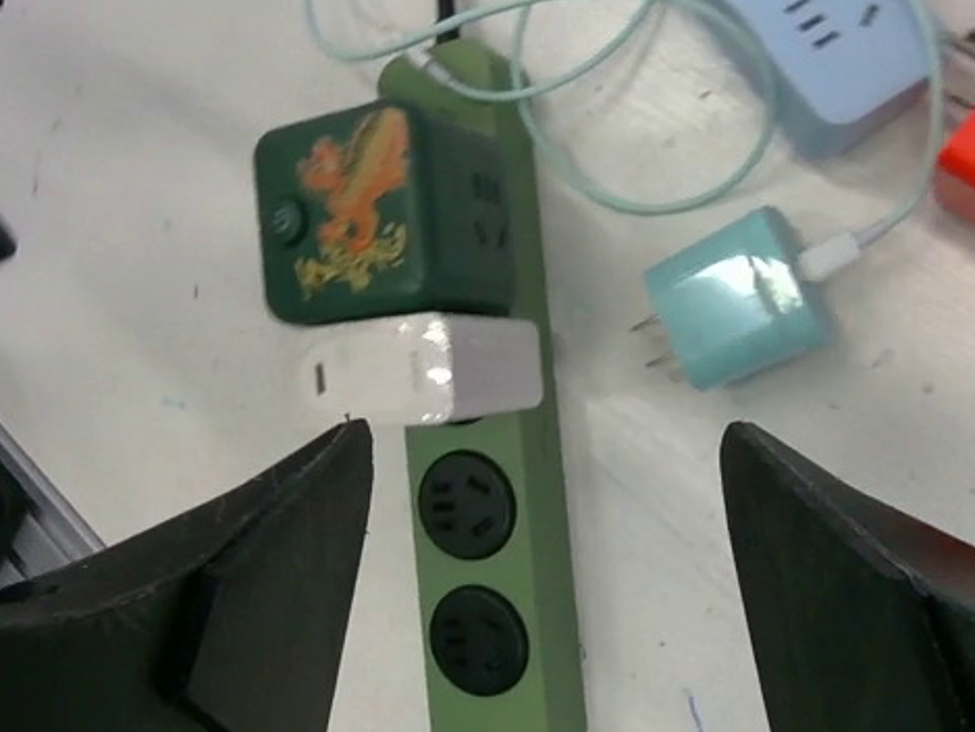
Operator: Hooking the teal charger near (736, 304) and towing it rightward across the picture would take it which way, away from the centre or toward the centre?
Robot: Away from the centre
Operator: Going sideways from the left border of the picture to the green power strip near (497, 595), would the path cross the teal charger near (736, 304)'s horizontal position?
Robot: No
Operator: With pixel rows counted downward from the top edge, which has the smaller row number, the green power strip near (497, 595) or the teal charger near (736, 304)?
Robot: The teal charger
